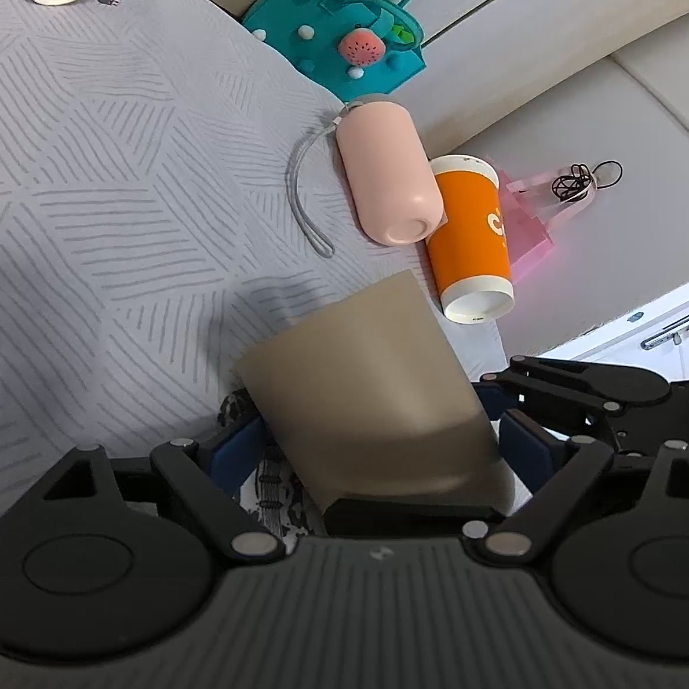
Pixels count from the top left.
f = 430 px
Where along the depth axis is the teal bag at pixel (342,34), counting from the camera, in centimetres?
approx. 59.9cm

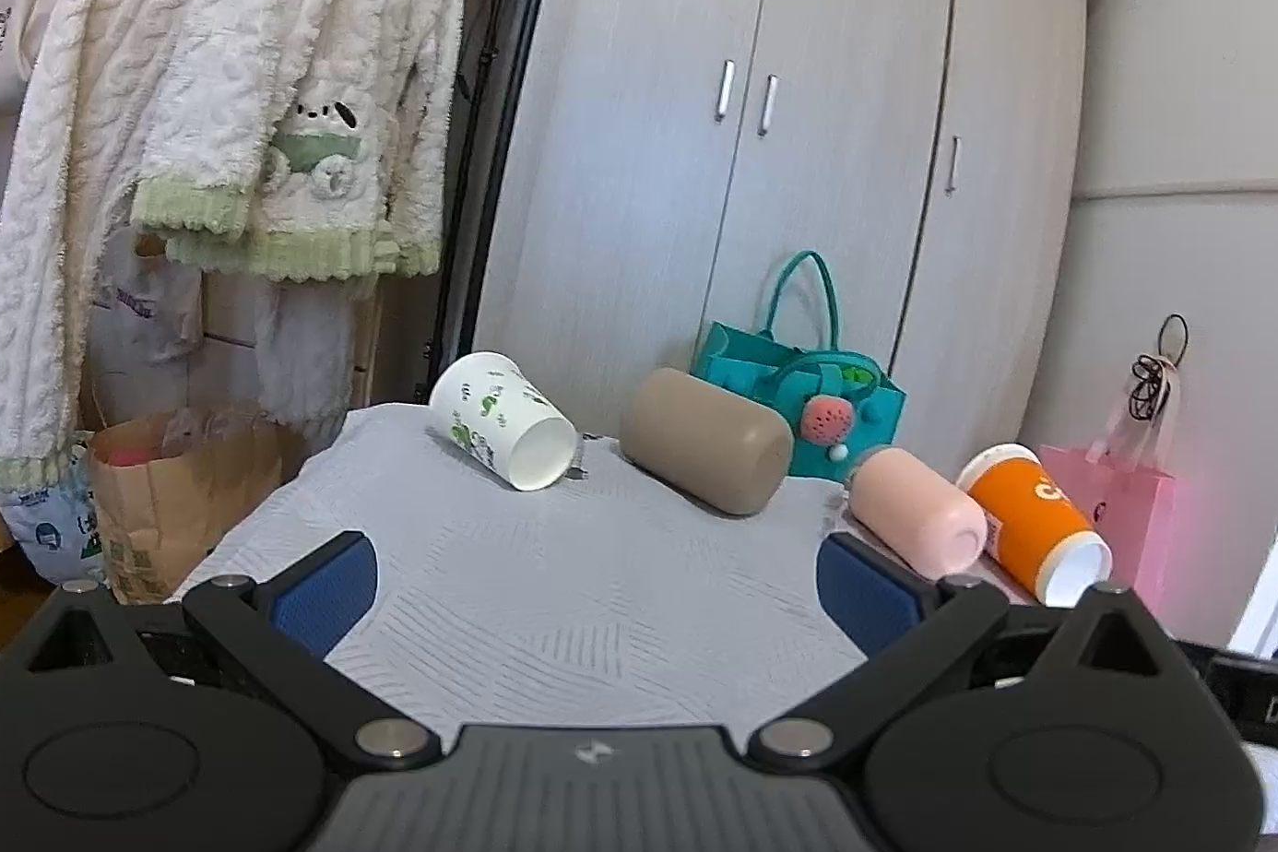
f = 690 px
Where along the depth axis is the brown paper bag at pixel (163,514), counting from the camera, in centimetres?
approx. 81.2cm

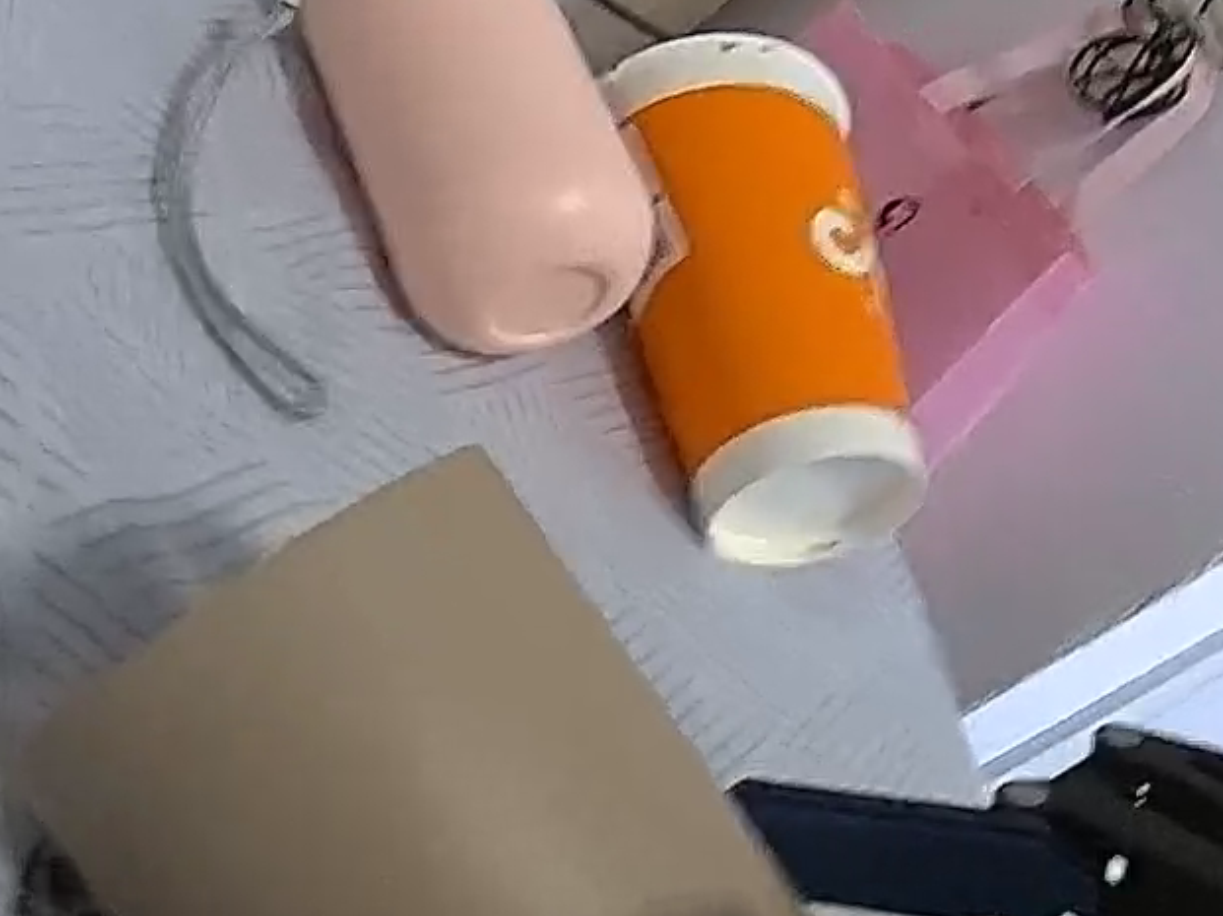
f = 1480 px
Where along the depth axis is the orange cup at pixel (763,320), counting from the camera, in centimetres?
approx. 36.4cm

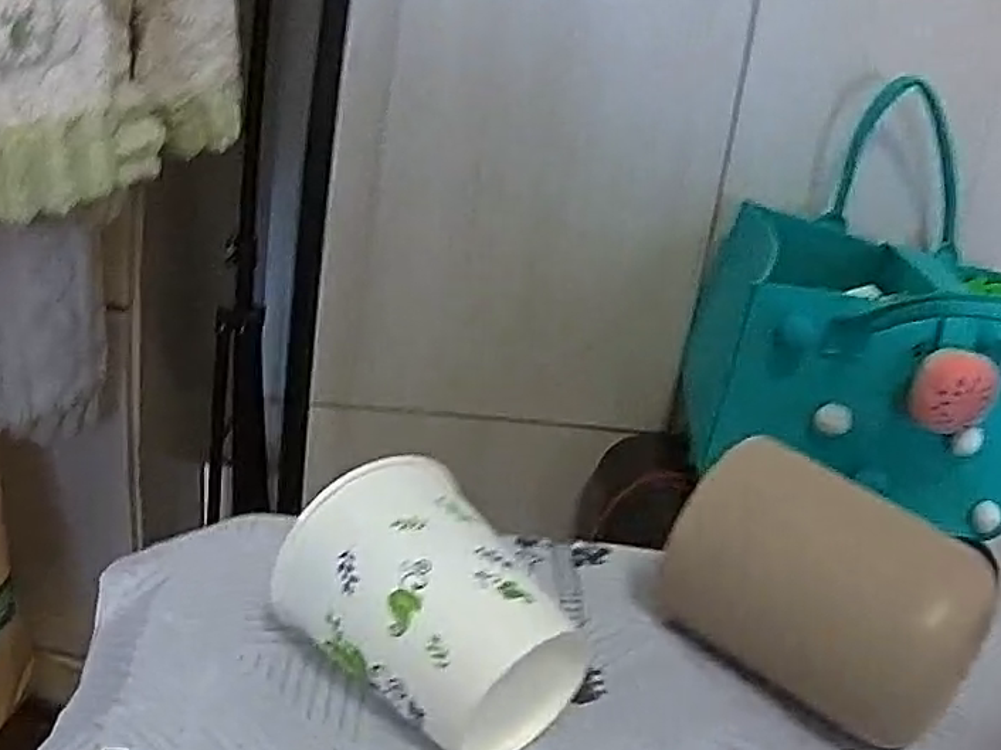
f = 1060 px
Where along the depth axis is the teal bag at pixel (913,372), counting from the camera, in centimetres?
approx. 74.4cm

